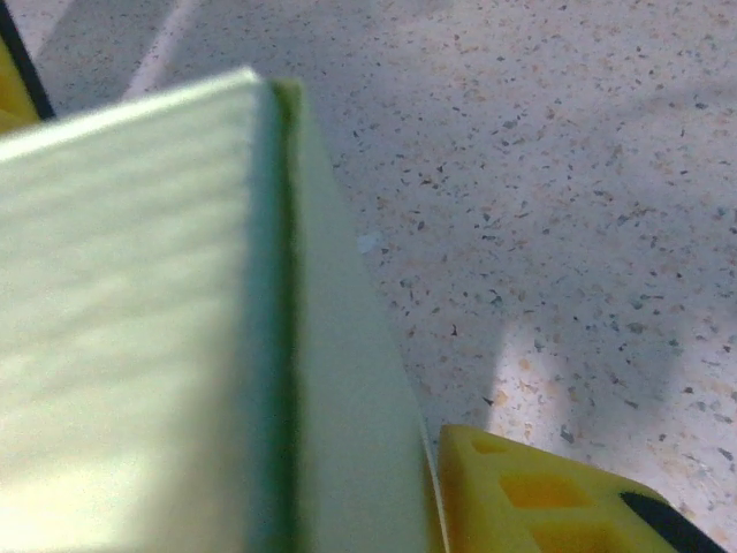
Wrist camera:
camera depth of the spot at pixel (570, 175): 149 mm
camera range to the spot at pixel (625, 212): 138 mm
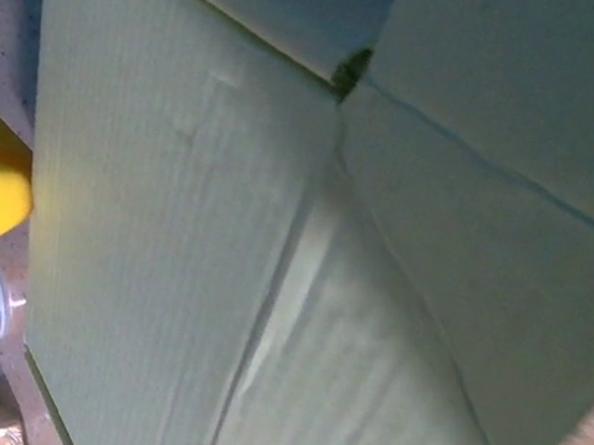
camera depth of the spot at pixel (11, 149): 168 mm
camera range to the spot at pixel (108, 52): 118 mm
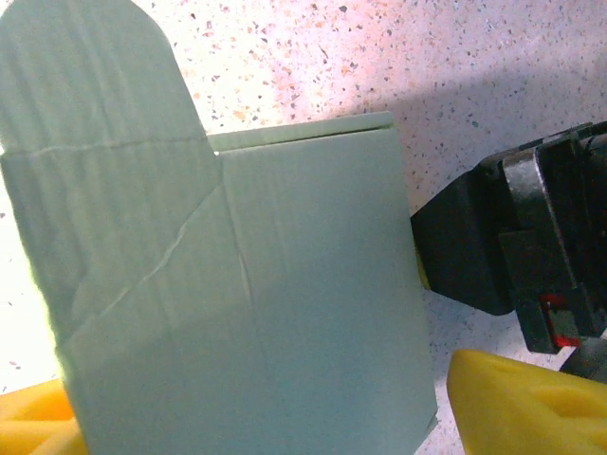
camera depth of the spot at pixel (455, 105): 218 mm
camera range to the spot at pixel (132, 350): 62 mm
